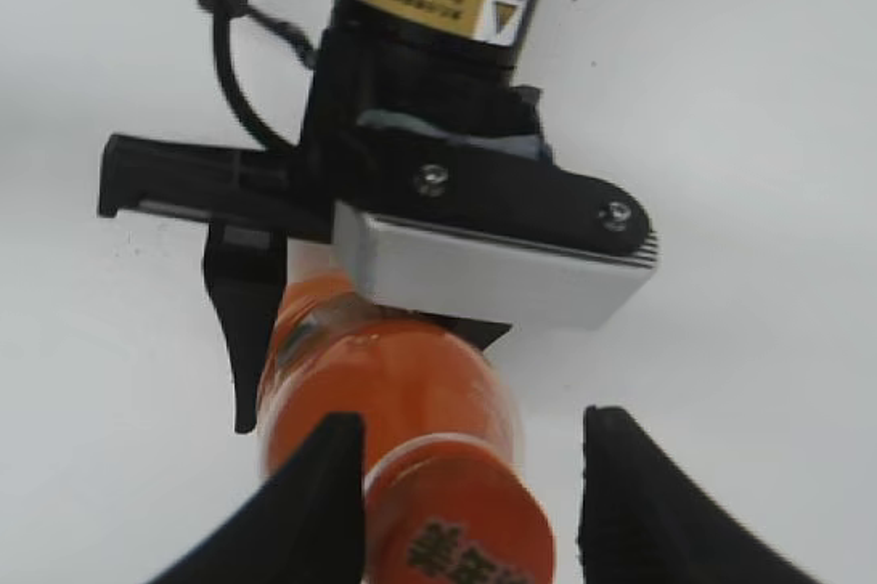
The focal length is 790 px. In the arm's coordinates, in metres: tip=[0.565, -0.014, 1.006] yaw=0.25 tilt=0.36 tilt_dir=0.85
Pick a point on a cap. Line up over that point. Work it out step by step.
Cap: at (460, 571)
Going straight down, the gripper lands at: (477, 468)
Error right in the image ≈ -0.004 m
Error up in the image ≈ -0.015 m
Image right, in the arm's axes = (cos(yaw), sin(yaw)) = (cos(0.25), sin(0.25)) = (0.969, 0.247)
Image up, in the arm's axes = (-sin(yaw), cos(yaw)) = (-0.247, 0.969)
Move = error right × image right + error up × image up = -0.004 × (0.969, 0.247) + (-0.015) × (-0.247, 0.969) = (0.000, -0.016) m
New position = tip + move = (0.565, -0.014) + (0.000, -0.016) = (0.565, -0.030) m
Length of the move = √(0.000² + (-0.016)²) = 0.016 m
Lined up already (within 0.02 m)? 0.016 < 0.02, so yes
